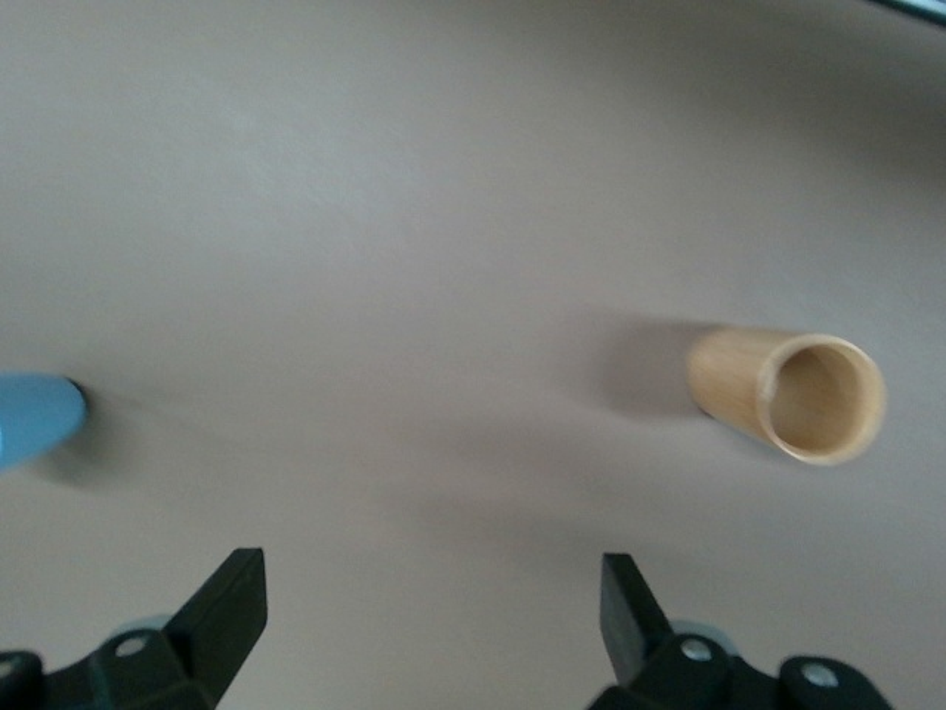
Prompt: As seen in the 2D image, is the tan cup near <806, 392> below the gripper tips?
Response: no

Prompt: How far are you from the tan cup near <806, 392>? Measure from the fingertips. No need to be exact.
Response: around 37 centimetres

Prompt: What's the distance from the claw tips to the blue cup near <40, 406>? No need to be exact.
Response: around 42 centimetres

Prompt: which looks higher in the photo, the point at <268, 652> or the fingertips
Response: the fingertips

